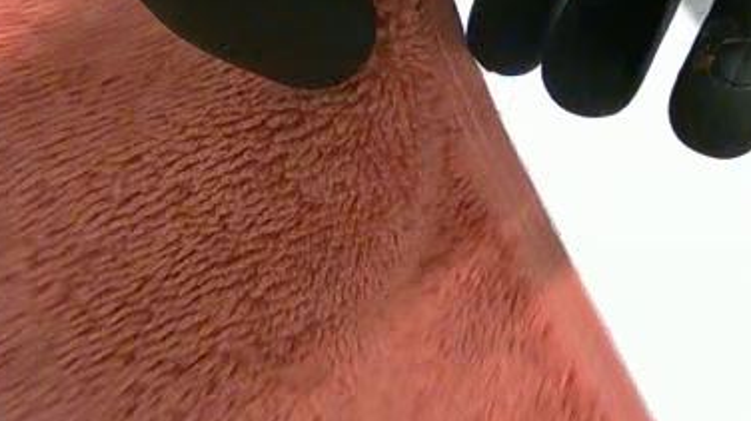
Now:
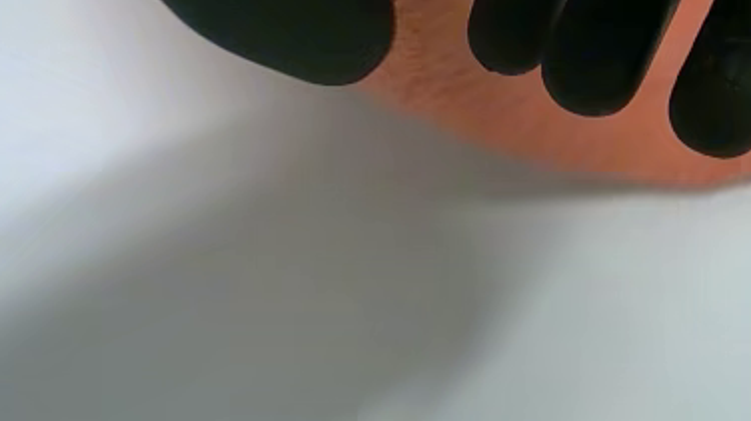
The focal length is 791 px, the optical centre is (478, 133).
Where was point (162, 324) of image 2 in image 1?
out of view
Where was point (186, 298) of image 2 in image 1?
out of view
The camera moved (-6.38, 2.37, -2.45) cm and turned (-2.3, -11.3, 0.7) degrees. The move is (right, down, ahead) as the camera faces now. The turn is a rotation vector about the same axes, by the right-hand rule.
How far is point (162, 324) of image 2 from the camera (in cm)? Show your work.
In image 1: out of view, so can't triangulate
Estimated depth: about 21.3 cm
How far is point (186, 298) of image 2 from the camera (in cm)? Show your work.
In image 1: out of view, so can't triangulate
Estimated depth: about 21.9 cm
